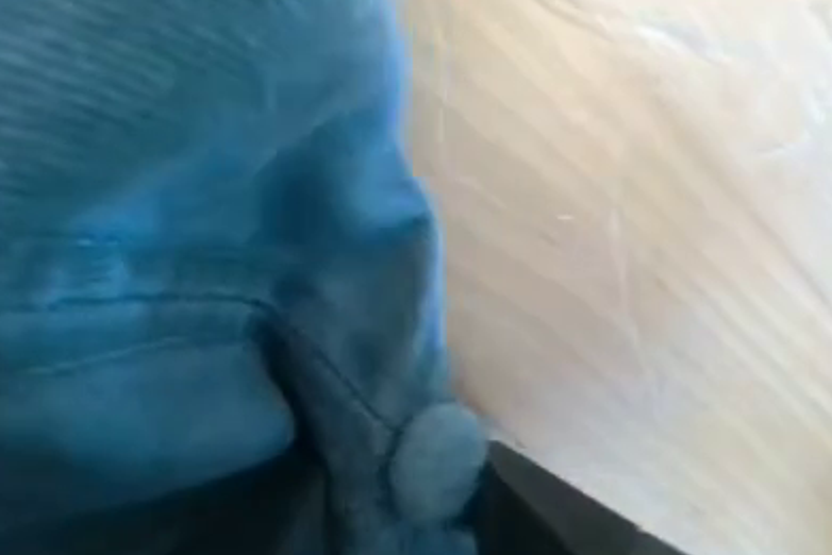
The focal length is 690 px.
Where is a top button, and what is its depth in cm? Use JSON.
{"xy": [435, 460], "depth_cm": 9.6}
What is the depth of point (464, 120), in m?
0.094
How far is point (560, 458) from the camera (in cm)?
11.2
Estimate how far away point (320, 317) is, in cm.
9.6
